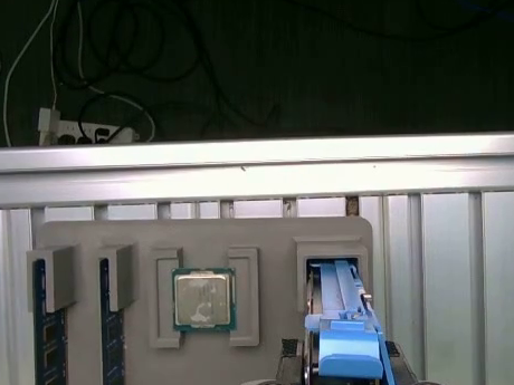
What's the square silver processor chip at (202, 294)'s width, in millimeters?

33

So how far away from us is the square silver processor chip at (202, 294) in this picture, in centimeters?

26

